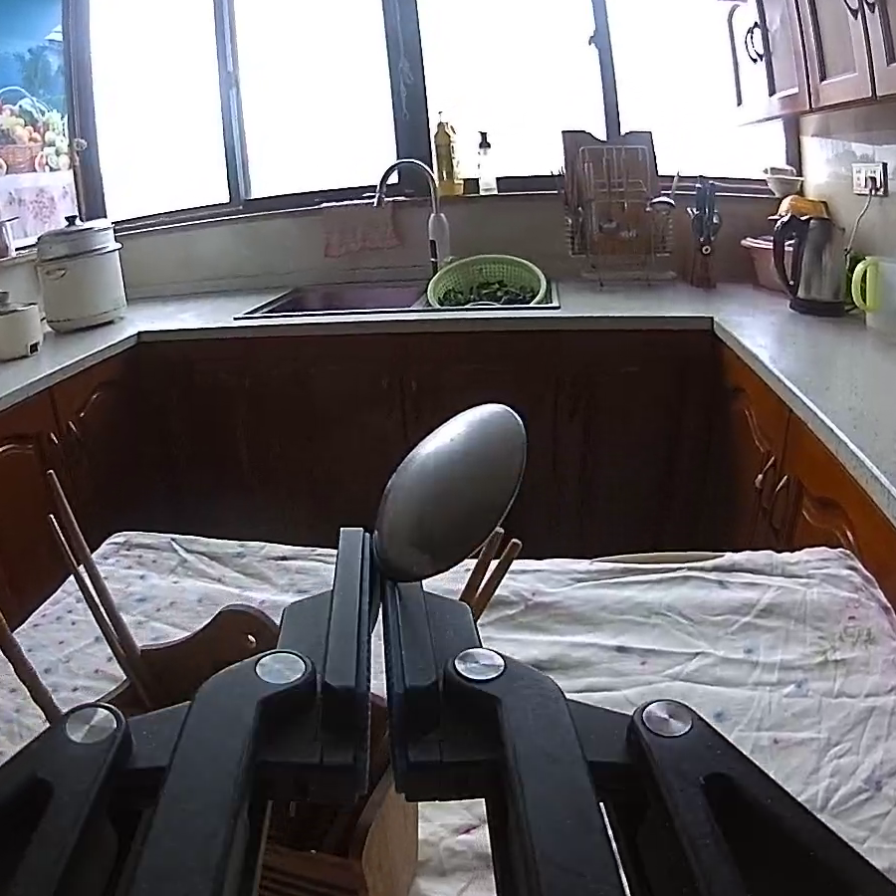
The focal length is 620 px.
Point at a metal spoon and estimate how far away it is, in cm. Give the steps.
Location: (451, 492)
Endpoints: (378, 569), (520, 419)
Span in pixels = √((520 − 378)² + (569 − 419)²) = 207 px
Actual span ≈ 3.6 cm
Distance from the camera = focal length × actual span ÷ span in pixels = 620 × 3.6 ÷ 207 = 10.8 cm
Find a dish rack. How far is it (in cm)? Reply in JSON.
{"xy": [616, 213], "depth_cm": 150.9}
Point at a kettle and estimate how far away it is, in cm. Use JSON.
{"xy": [815, 281], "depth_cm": 111.4}
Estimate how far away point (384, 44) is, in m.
1.879
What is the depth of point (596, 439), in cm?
132.5
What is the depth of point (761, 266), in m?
1.426
